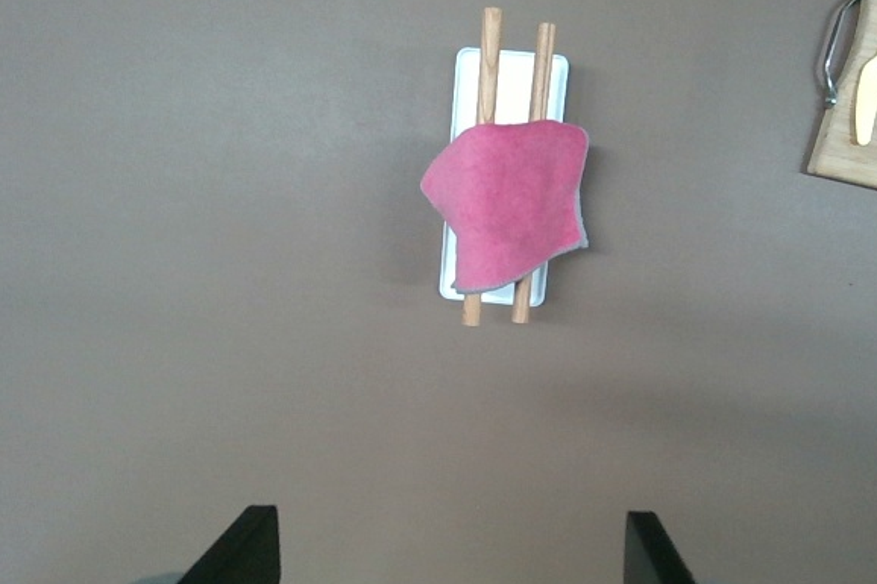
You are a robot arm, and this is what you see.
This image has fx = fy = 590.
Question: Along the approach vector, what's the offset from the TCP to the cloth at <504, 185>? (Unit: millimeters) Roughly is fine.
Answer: About 304mm

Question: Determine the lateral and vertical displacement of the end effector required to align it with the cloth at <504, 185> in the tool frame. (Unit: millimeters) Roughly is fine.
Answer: 21mm right / 138mm up

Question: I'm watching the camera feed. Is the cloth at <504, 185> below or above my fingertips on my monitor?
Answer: Above

